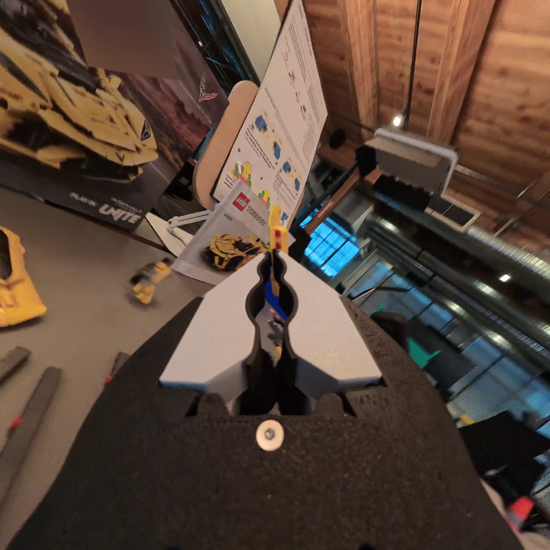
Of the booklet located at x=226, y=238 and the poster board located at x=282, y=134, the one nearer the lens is the booklet.
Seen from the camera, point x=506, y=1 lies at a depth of 1.86 m.
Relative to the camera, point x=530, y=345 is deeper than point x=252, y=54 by 0.89 m.
